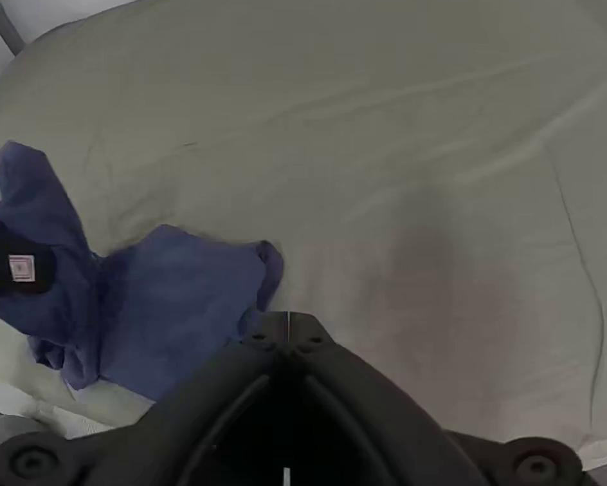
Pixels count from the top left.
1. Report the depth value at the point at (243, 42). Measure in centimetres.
55.0 cm
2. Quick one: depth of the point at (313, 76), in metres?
0.449 m
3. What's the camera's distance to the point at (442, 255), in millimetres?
297 mm
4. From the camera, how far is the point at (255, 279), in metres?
0.306 m
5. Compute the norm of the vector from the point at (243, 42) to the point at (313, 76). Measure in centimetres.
19.6 cm
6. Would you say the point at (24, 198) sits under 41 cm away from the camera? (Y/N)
Y
